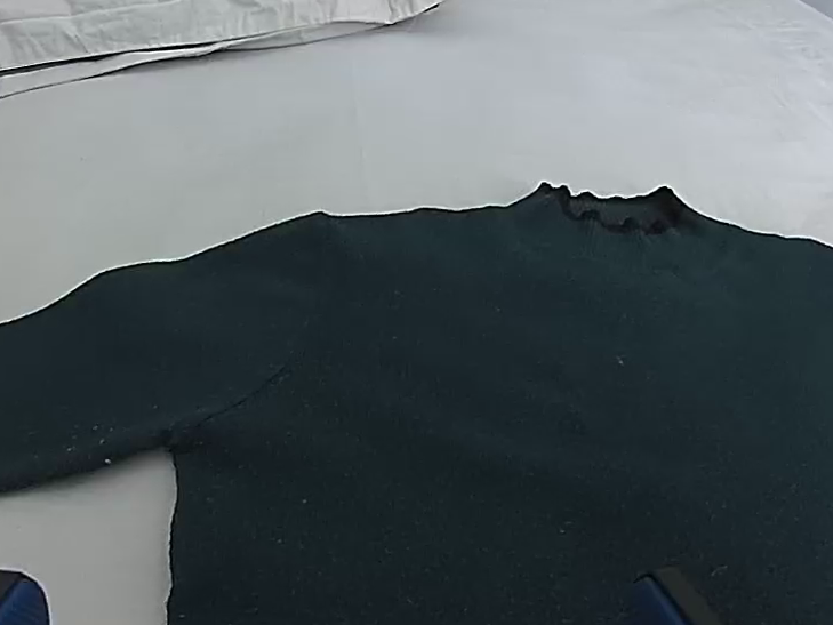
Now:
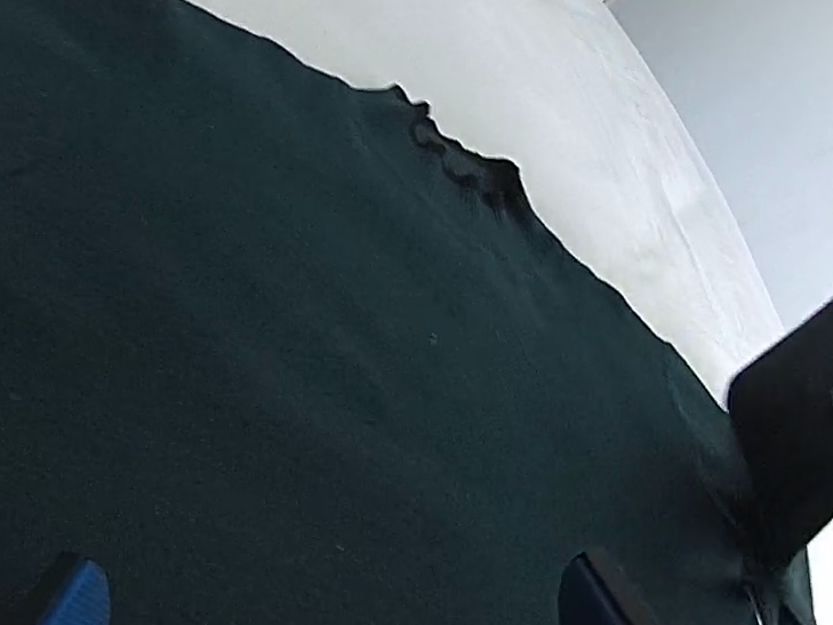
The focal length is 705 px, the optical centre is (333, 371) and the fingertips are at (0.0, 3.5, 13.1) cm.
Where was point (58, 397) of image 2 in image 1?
[332, 495]
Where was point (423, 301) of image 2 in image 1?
[598, 339]
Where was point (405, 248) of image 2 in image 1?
[574, 307]
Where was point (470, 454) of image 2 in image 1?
[665, 434]
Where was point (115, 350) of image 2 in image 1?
[364, 457]
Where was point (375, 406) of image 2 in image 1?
[569, 428]
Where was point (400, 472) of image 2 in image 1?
[602, 467]
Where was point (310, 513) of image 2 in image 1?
[530, 516]
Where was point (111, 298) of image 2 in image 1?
[353, 428]
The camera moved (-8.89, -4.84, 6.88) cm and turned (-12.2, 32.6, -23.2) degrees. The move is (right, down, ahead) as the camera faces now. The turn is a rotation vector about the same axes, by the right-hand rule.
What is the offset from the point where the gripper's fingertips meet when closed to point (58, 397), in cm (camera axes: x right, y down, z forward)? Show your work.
In image 1: (332, 495)
Lens distortion: small
With the camera's turn undone = (332, 495) rotated by (12.2, -32.6, 23.2) degrees = (-134, 247)
Parallax in x = -134 - 58 = -192 px
Pixels from centre = -134 - 333 = -467 px
Depth = (focal length · move right - pixels from centre · move ahead) / parallax = (705 · (-8.89) - (-467) · 6.88) / (-192) = (-6267.45 - (-3212.96)) / (-192) = -3054.49 / (-192) = 15.9 cm
Right of the camera ≈ -6.6 cm
Down from the camera ≈ 0.6 cm
Offset = (right, down, depth) - fingertips = (-6.6, 0.6, 15.9) - (0.0, 3.5, 13.1) = (-6.6, -2.9, 2.8) cm
If I closed now, would that point be between the fingertips? no
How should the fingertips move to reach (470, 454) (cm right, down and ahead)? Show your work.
In image 1: (665, 434)
Lens distortion: too large to triangulate
Depth ≈ 25.4 cm
Right of the camera = (x - centre x) · depth / focal length = (470 - 333) · 25.4 / 705 = 4.9 cm
Down from the camera = (y - centre y) · depth / focal length = (454 - 371) · 25.4 / 705 = 3.0 cm
Offset = (right, down, depth) - fingertips = (4.9, 3.0, 25.4) - (0.0, 3.5, 13.1) = (4.9, -0.5, 12.3) cm
If I closed now, would that point be between the fingertips? no
